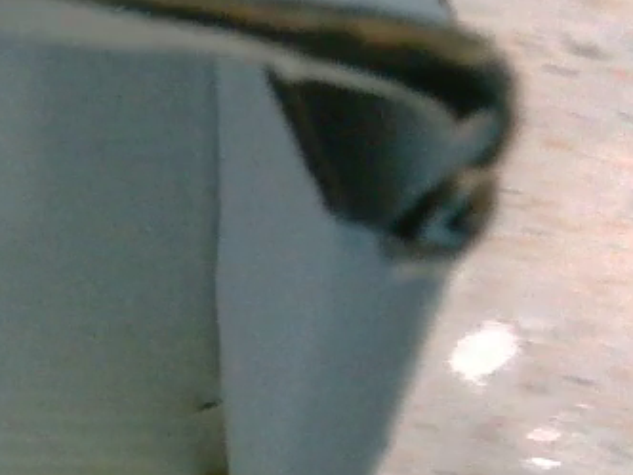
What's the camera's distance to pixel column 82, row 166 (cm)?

About 10.5 cm

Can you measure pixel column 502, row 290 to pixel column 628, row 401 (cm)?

About 3.1 cm

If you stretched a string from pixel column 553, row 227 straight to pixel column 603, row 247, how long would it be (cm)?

About 1.0 cm

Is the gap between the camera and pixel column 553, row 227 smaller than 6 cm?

Nope

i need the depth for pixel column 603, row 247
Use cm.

About 12.6 cm

